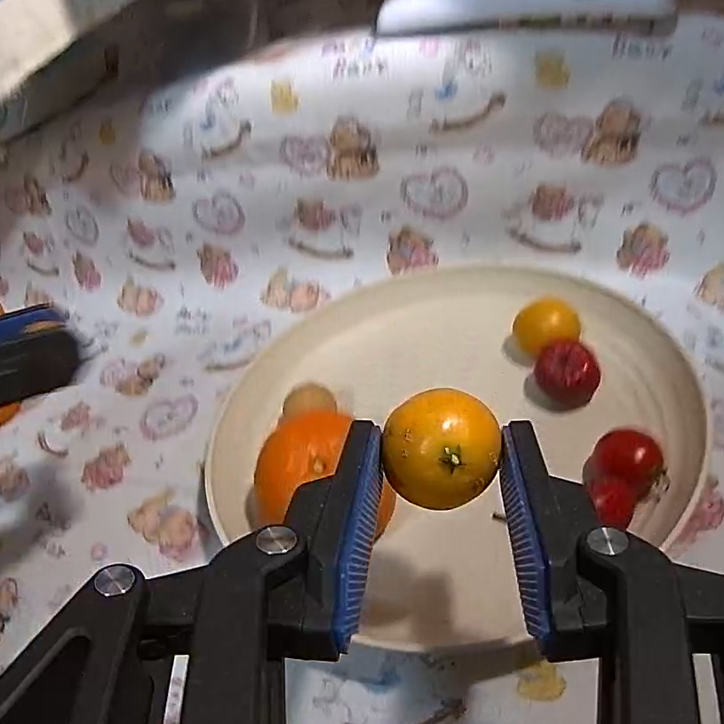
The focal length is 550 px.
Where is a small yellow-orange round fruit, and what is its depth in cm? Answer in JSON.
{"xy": [442, 435], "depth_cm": 11.1}
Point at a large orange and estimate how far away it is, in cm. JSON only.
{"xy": [299, 451], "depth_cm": 17.0}
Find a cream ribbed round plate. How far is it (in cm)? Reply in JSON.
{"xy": [442, 588], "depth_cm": 16.3}
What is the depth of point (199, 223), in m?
0.314
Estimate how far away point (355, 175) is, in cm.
28.2
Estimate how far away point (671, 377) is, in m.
0.207
